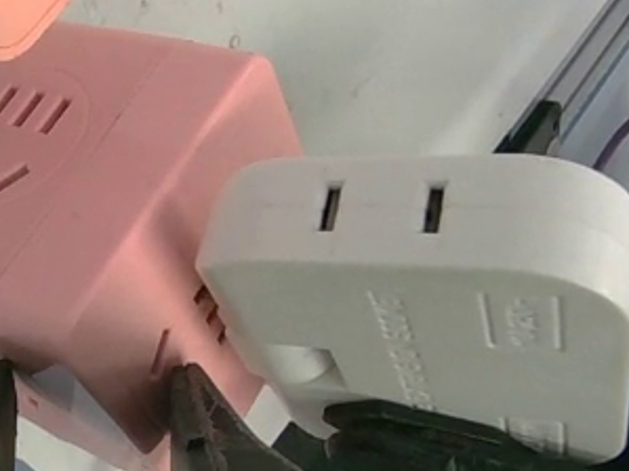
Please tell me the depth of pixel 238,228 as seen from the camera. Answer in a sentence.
It's 12.8cm away.
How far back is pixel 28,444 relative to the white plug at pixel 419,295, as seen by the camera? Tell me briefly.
About 12.5cm.
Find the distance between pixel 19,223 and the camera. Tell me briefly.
13.2cm, roughly.
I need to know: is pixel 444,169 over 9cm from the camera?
yes
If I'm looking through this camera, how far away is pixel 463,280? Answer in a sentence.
I'd say 11.6cm.
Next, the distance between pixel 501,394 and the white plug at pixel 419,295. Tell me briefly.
Approximately 2.6cm.
